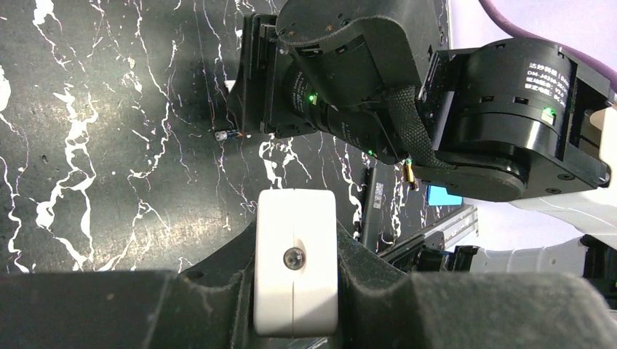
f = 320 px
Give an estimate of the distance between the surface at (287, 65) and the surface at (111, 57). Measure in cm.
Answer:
approximately 15.8 centimeters
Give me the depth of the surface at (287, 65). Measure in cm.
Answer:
approximately 24.9 centimeters
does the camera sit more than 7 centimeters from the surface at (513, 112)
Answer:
yes
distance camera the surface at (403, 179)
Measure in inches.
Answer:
approximately 22.9 inches
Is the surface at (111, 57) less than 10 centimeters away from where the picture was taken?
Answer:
no
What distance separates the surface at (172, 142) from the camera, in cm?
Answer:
approximately 31.0 centimeters
